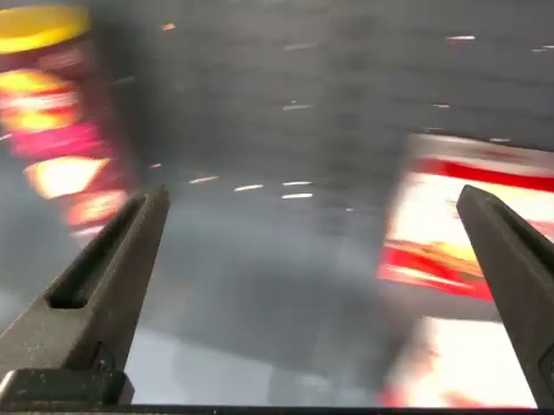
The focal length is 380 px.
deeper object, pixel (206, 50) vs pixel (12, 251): pixel (12, 251)
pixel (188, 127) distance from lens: 39.6 centimeters
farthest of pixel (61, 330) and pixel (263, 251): pixel (263, 251)
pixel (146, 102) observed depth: 38.5 centimeters
